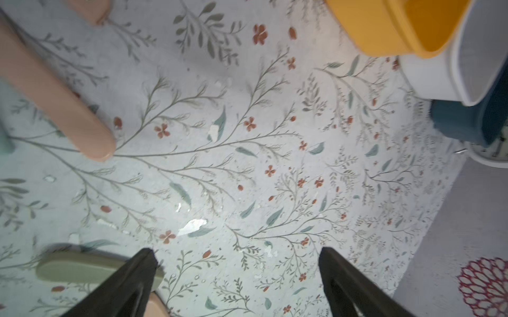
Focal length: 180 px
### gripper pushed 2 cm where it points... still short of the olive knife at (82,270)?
yep

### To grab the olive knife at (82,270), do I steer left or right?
left

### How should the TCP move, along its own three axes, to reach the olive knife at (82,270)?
left 13.8 cm / down 6.4 cm / forward 3.4 cm

